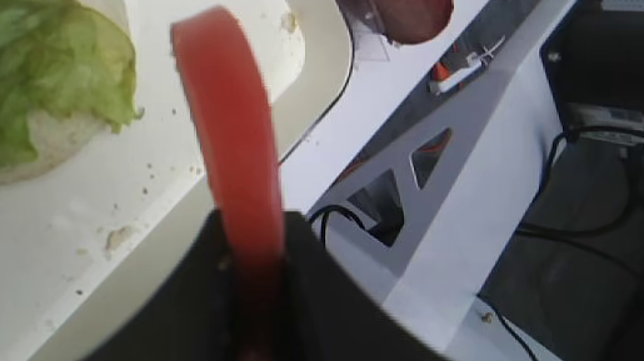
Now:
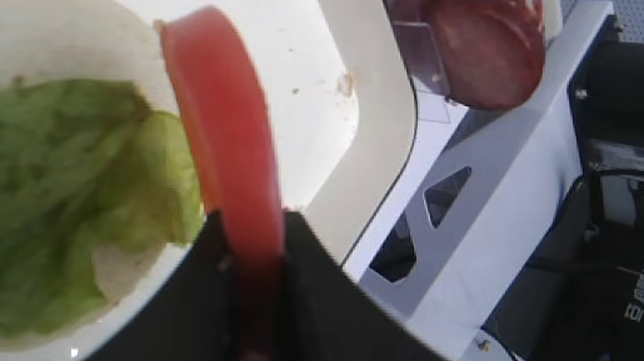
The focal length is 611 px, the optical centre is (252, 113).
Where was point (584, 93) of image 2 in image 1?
[557, 56]
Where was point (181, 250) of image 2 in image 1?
[123, 142]
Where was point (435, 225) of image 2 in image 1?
[421, 186]
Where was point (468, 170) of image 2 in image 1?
[448, 132]
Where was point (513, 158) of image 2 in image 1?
[488, 119]
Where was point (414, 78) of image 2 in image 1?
[352, 17]
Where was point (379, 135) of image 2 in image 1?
[320, 69]
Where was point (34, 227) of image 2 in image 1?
out of view
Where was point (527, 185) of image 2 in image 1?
[506, 148]
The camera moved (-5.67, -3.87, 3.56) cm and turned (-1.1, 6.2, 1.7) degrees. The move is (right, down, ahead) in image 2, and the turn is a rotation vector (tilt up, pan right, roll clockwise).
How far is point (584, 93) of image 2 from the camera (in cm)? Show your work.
Same point in image 1: (557, 56)
Lens distortion: small
Corrected for the turn = (557, 56) rotated by (1.1, -6.2, -1.7) degrees = (477, 39)
Disparity in x = 477 - 584 = -107 px
Pixels from centre = 477 - 252 = 225 px
Depth = (focal length * move right - pixels from centre * move ahead) / disparity = (611 * (-5.67) - 225 * 3.56) / (-107) = (-3464.37 - 801) / (-107) = -4265.37 / (-107) = 39.9 cm
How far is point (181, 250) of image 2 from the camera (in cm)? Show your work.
Same point in image 1: (123, 142)
Lens distortion: small
Corrected for the turn = (123, 142) rotated by (1.1, -6.2, -1.7) degrees = (53, 136)
Disparity in x = 53 - 181 = -128 px
Pixels from centre = 53 - 252 = -199 px
Depth = (focal length * move right - pixels from centre * move ahead) / disparity = (611 * (-5.67) - (-199) * 3.56) / (-128) = (-3464.37 - (-708.44)) / (-128) = -2755.93 / (-128) = 21.5 cm
